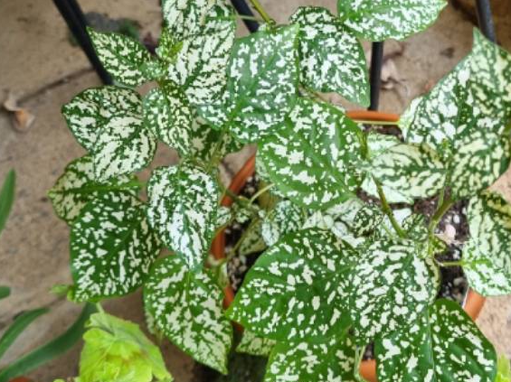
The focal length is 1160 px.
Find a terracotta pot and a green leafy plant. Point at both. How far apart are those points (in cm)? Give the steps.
Terracotta pot: at (241, 180), depth ≈ 71.0 cm
Green leafy plant: at (312, 193), depth ≈ 49.4 cm
Gap in the image plane ≈ 4.7 cm
Depth gap = 71.0 - 49.4 = 21.6 cm
Straight-line distance = √(gap in the image plane² + depth gap²) = √(4.7² + 21.6²) = 22.1 cm
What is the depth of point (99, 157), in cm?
53.0
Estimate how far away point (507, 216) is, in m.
0.473
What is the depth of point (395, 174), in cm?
46.2
